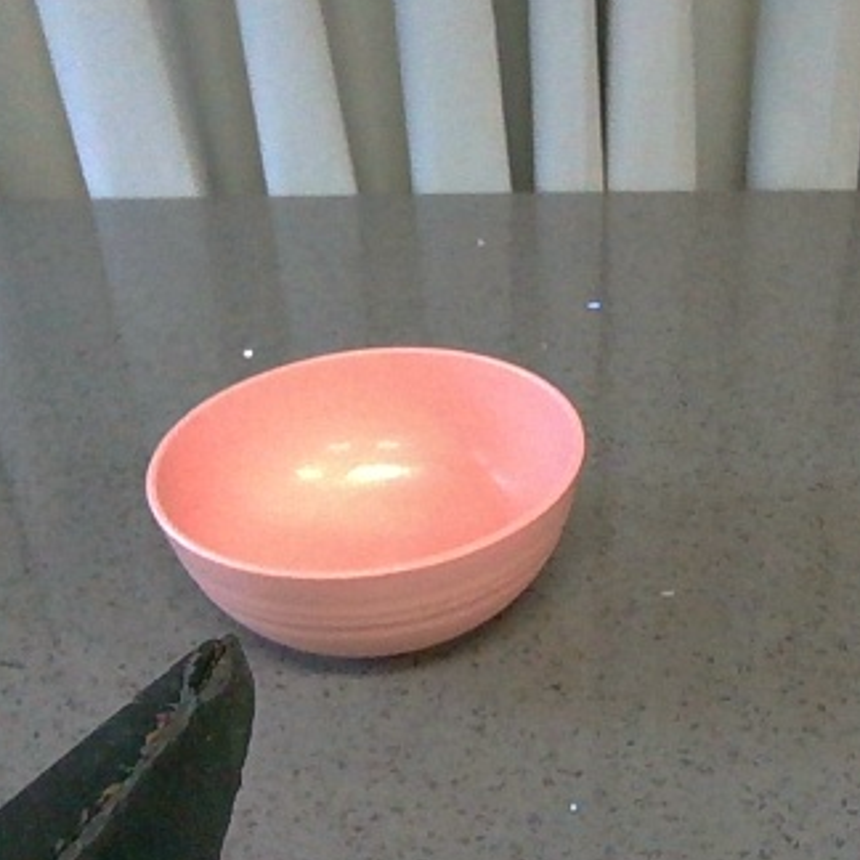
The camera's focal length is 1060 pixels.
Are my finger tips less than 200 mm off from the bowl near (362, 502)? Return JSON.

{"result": false}

